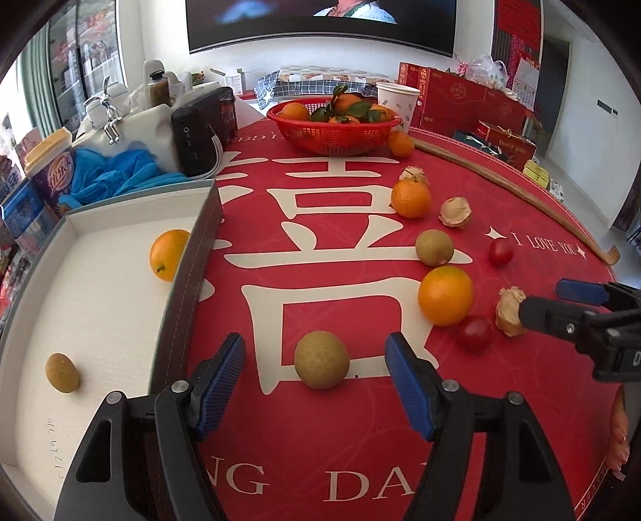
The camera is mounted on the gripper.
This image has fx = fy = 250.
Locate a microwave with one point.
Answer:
I can't see the microwave here.
Give me the range from the camera to the white tray at (104, 305). (in inches)
Answer:
approximately 5.3 inches
Locate a brown kiwi and estimate the distance from the camera (inches).
Answer:
(321, 359), 4.0 inches
